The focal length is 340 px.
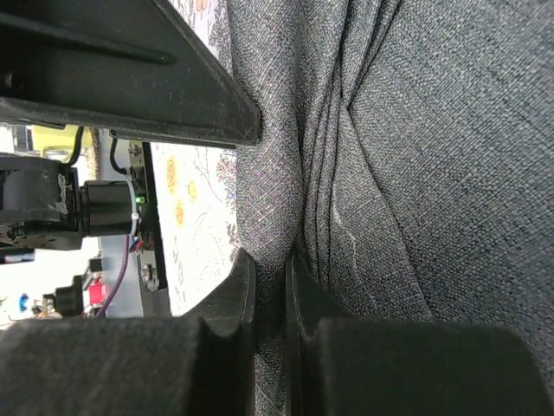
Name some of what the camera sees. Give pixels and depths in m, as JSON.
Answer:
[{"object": "napkin", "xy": [433, 173], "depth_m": 0.102}]

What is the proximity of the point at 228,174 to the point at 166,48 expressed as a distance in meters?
0.116

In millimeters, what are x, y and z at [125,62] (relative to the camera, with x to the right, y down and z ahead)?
(-47, -46, 104)

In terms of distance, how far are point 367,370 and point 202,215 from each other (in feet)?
0.770

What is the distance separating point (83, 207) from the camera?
34.5 centimetres

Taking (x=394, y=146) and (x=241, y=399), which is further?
(x=394, y=146)

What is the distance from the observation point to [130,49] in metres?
0.102

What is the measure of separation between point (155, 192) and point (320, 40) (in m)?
0.302

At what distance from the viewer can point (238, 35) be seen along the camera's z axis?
0.124 metres

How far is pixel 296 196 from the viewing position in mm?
133

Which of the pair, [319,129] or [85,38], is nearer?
[85,38]

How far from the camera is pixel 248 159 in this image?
0.428ft

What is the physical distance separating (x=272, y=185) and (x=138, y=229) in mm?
299

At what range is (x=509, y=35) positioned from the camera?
0.276ft

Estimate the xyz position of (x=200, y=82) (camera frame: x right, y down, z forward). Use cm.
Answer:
(-2.5, -4.2, 11.0)

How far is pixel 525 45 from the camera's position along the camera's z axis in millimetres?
81

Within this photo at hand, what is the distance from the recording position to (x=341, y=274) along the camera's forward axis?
13.6cm
